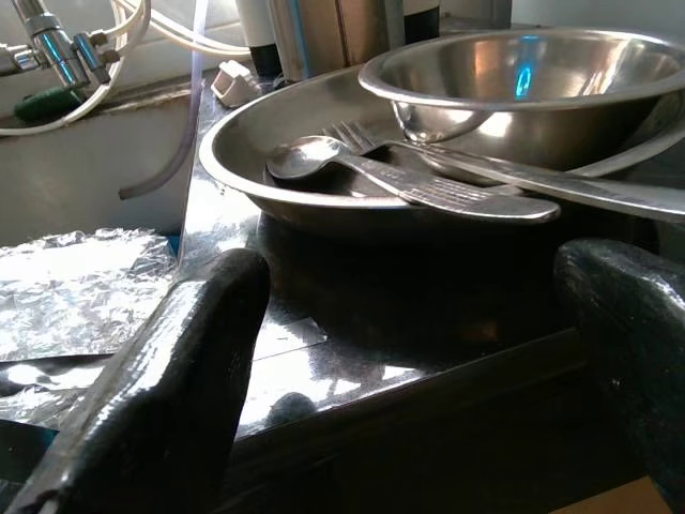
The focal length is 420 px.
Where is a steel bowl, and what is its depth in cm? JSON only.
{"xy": [554, 88], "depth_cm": 18.2}
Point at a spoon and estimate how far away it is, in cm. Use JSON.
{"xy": [301, 160], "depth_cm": 19.0}
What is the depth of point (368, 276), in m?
0.138
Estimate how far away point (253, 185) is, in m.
0.138
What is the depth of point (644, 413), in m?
0.068
